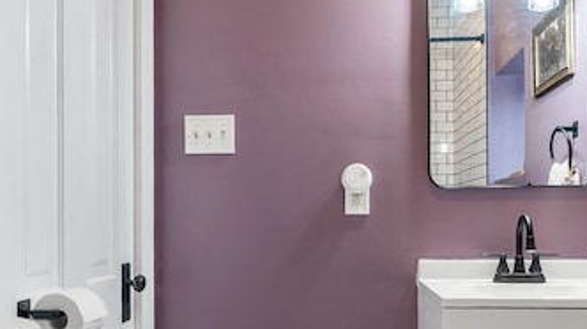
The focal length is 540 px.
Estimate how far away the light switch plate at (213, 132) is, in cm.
175.5
